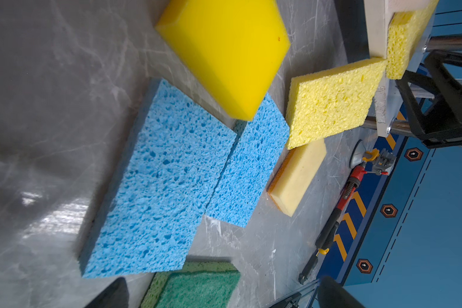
If the camera may only move in a straight line, which of the yellow foam sponge seen at (228, 39) or the bright yellow sponge seen at (407, 25) is the longer trip to bump? the bright yellow sponge
Advising a photographer using on-camera flash on two matching objects: which risks being underexposed, the yellow foam sponge seen at (228, 39) or the bright yellow sponge seen at (407, 25)? the bright yellow sponge
To centre the bright yellow sponge seen at (407, 25), which direction would be productive to pan, right or left? right
If the image's left-right axis were kept as is, which side of the green sponge seen at (188, 294) would the bright yellow sponge seen at (407, 25) be on: right or left? right
